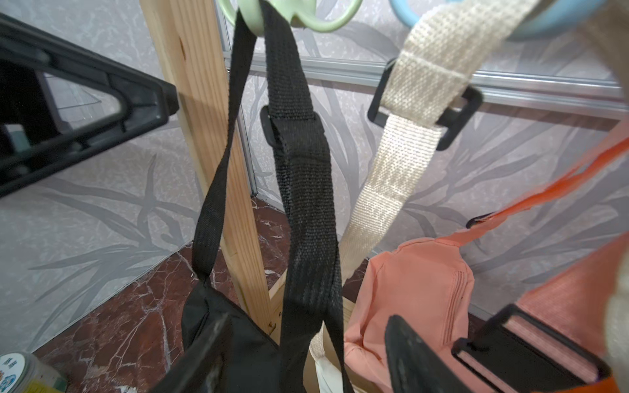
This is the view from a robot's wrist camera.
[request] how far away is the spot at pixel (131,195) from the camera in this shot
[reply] Estimated at 20.5in.
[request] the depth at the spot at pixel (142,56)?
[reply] Depth: 17.8in.
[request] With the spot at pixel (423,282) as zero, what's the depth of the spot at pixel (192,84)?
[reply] I'd say -7.4in.
